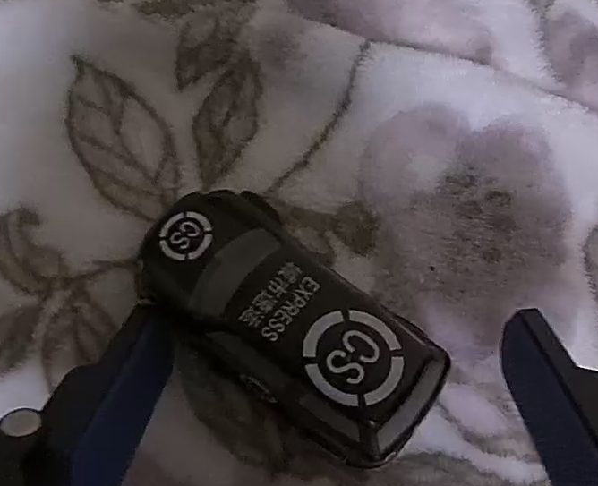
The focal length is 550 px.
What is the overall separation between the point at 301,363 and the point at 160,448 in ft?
0.14

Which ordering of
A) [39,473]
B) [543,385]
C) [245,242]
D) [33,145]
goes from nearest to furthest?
[39,473] → [543,385] → [245,242] → [33,145]

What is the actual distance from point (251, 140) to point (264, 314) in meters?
0.05

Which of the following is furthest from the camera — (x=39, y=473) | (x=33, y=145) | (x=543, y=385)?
(x=33, y=145)

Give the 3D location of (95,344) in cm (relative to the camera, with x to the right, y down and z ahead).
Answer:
(-4.7, 2.5, 12.2)

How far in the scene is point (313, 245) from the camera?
5.26 inches

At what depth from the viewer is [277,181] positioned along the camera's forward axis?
0.14 metres

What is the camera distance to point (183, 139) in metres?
0.14

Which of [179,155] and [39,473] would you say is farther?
[179,155]

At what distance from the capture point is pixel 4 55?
0.456ft

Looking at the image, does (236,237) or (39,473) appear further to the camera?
(236,237)

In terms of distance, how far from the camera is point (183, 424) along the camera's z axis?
0.12 meters

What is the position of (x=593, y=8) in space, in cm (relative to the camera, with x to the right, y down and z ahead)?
(10.7, -8.2, 16.5)

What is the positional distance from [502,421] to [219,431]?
2.64 inches

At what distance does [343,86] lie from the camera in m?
0.14

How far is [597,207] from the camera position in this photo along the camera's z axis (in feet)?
0.46

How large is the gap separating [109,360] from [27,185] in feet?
0.20

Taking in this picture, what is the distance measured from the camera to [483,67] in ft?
0.46

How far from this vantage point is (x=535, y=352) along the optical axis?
9.6 centimetres

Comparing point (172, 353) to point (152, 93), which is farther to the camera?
point (152, 93)

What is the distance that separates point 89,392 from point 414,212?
0.09 m

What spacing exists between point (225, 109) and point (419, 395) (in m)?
0.09

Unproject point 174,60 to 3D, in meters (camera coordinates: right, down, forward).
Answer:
(-0.034, -0.048, 0.140)
